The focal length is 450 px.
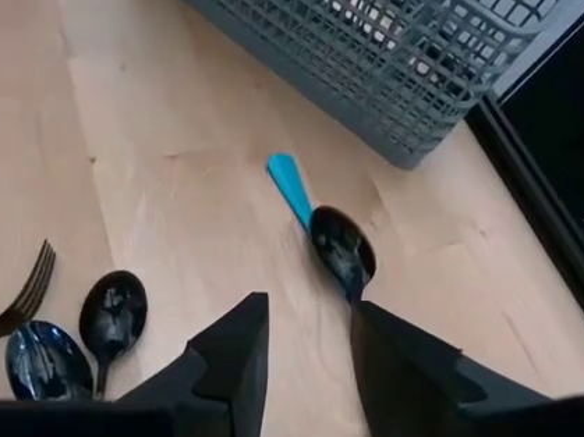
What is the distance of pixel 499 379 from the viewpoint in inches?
2.55

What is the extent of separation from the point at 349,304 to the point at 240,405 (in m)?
0.228

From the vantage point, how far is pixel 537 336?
0.311 m

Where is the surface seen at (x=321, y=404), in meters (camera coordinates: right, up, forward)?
(0.016, -0.105, 0.253)

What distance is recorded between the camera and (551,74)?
1445 mm

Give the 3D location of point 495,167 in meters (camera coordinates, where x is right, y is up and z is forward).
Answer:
(0.165, 0.041, 0.375)

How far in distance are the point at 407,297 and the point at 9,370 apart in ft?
0.757

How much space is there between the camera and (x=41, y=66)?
31.1 cm

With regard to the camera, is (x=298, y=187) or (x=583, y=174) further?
(x=583, y=174)

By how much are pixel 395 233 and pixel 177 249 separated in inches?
5.91

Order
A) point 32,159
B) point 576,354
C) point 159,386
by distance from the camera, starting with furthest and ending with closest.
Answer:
1. point 576,354
2. point 32,159
3. point 159,386

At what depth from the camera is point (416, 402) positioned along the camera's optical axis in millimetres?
67

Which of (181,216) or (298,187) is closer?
(181,216)

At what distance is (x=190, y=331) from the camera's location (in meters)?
0.252

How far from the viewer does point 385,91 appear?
12.20 inches

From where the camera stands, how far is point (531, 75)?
151.3 cm

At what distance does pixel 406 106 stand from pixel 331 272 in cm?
12.3

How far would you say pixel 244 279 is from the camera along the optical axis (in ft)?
0.904

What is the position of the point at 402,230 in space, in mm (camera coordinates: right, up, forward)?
(77, -9, 324)

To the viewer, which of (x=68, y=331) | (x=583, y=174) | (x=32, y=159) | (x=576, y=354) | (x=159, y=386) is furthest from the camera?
(x=583, y=174)

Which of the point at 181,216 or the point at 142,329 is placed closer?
the point at 142,329

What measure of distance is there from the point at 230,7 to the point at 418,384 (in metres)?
0.344

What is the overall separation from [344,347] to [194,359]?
21.6 cm
